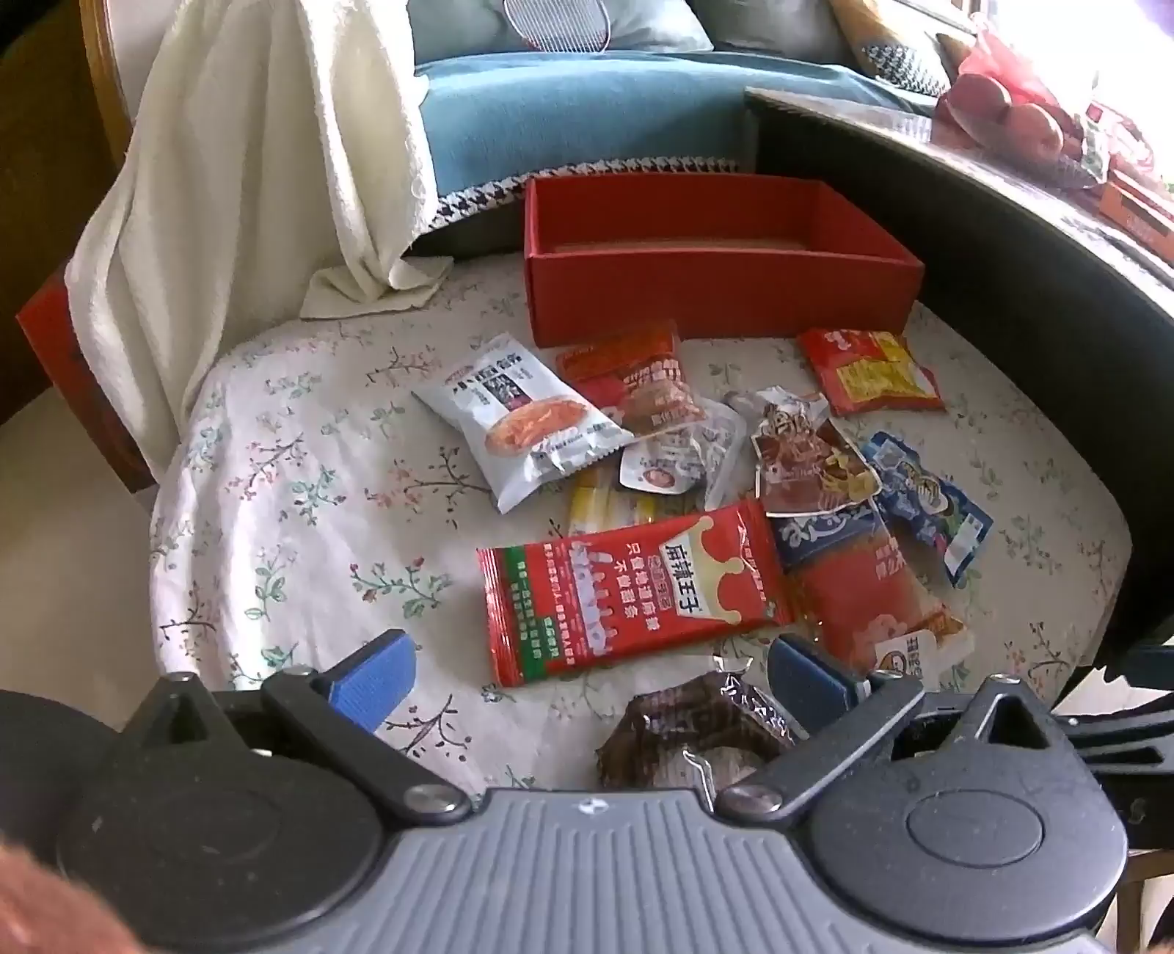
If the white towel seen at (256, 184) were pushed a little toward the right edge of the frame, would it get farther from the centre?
no
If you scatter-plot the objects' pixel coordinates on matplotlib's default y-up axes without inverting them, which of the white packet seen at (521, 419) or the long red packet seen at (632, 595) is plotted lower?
the white packet
